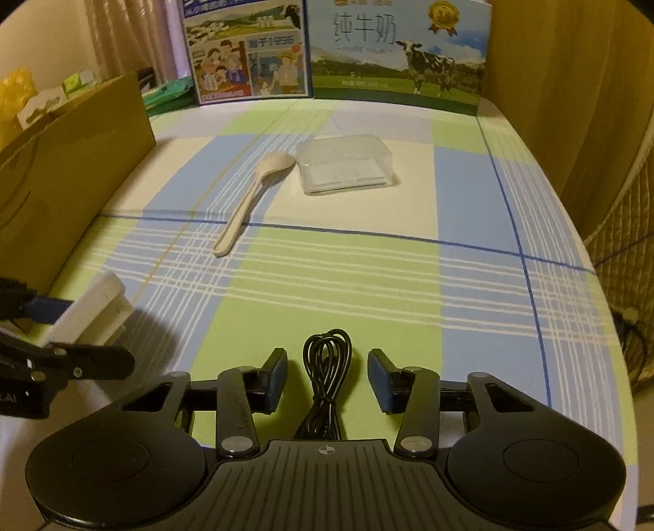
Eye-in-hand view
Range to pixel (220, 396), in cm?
7.8
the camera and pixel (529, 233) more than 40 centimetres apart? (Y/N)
N
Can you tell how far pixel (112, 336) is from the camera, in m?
0.143
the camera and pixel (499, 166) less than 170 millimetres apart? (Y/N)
N
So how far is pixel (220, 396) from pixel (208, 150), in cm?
35.5
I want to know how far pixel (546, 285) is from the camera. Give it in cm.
19.6
